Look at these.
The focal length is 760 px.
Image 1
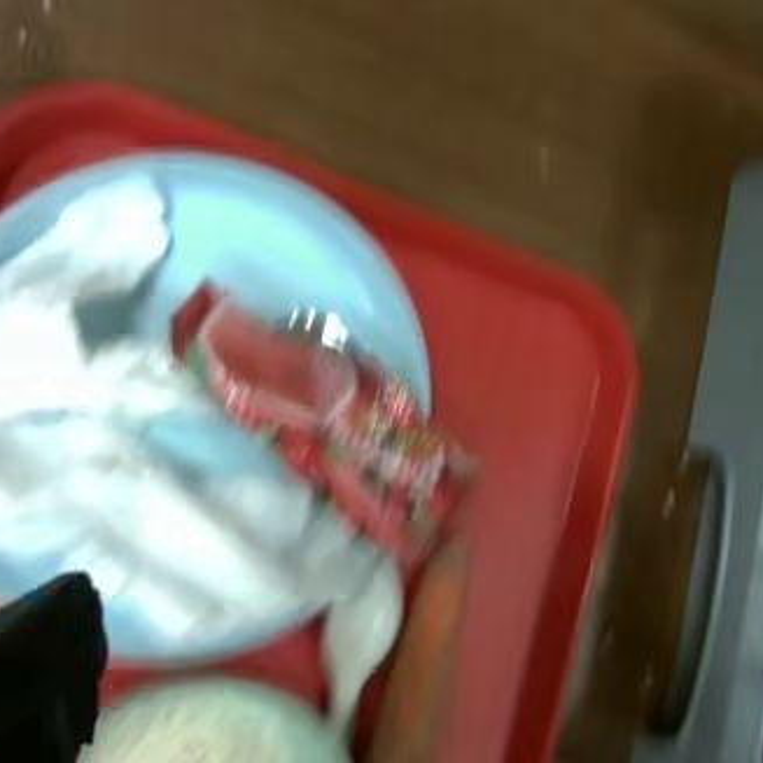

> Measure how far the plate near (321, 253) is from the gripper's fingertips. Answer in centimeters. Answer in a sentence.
The plate near (321, 253) is 23.2 cm away.
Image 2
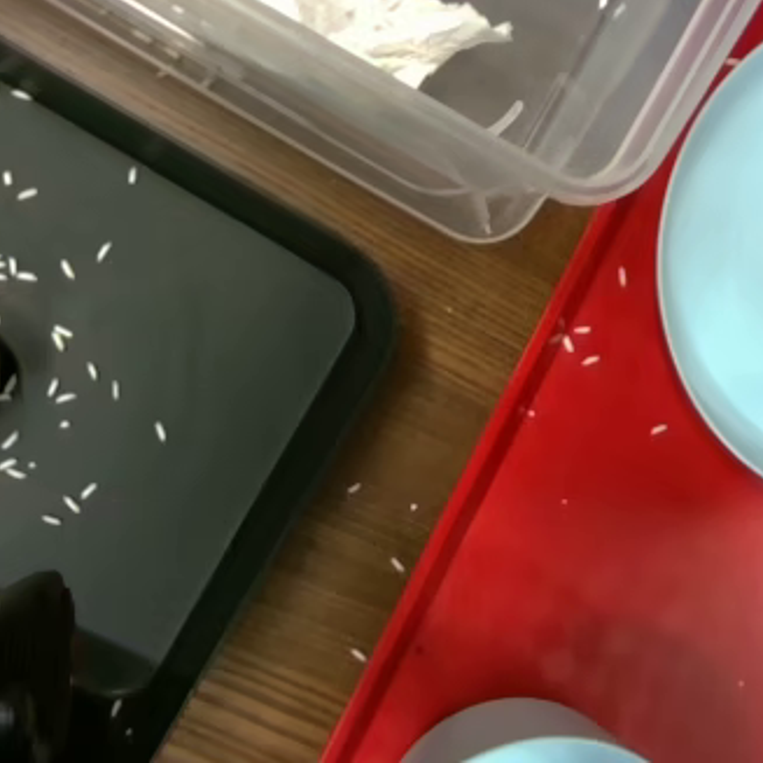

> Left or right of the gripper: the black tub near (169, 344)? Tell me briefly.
Left, I think.
